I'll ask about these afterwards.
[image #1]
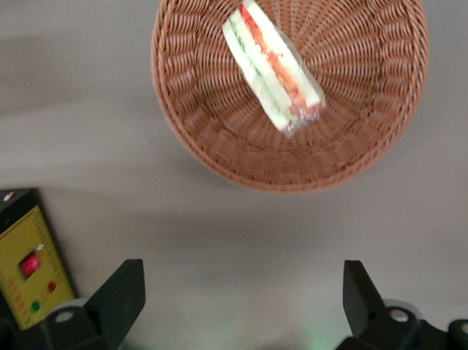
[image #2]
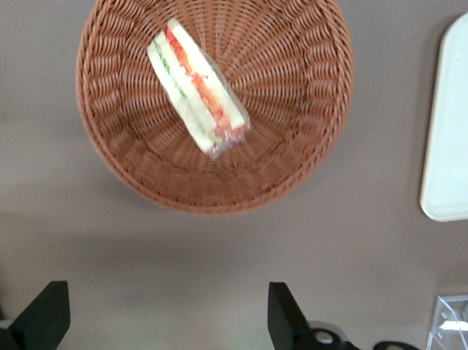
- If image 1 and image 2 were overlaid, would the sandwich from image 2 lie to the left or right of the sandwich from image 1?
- left
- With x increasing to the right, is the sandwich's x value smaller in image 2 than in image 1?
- yes
